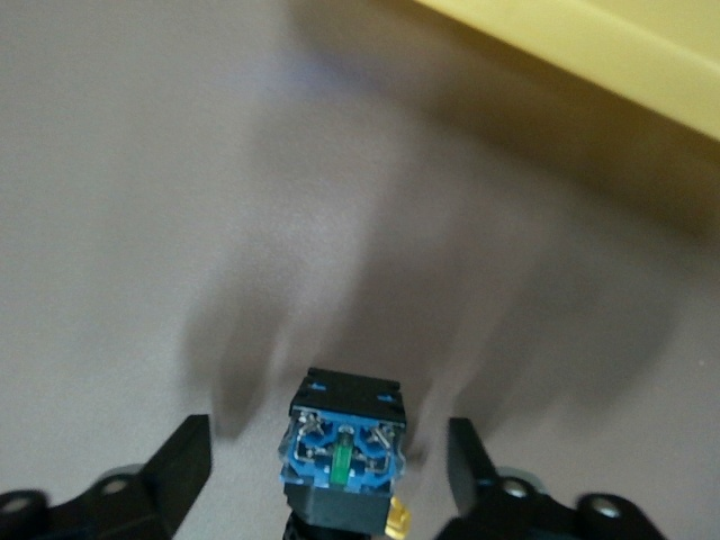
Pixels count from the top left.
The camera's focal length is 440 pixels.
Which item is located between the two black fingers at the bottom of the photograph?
A small black and blue object with a green centre
Give me the range from the camera to the spot at column 377, row 167.
About 0.138 m from the camera.
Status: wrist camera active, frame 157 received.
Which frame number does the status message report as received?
Frame 157
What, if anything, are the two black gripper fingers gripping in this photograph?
The fingers are apart and do not appear to be gripping anything.
So how far away from us is the spot at column 217, row 192 in this picture?
Roughly 0.143 m from the viewpoint.
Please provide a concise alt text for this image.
Robot gripper view of a pale surface
What distance separates the spot near column 397, row 519 from the camera?
Roughly 0.131 m.
